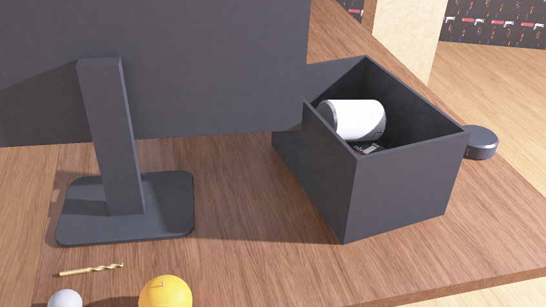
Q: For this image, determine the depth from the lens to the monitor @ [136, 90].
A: approximately 69 cm
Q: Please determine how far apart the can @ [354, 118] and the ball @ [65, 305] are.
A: approximately 52 cm
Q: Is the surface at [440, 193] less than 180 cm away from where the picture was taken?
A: yes
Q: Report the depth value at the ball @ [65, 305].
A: approximately 61 cm
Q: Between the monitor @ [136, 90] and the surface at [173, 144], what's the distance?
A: approximately 30 cm
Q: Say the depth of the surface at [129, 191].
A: approximately 76 cm
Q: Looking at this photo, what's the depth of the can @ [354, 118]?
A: approximately 82 cm
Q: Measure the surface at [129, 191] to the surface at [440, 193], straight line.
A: approximately 51 cm
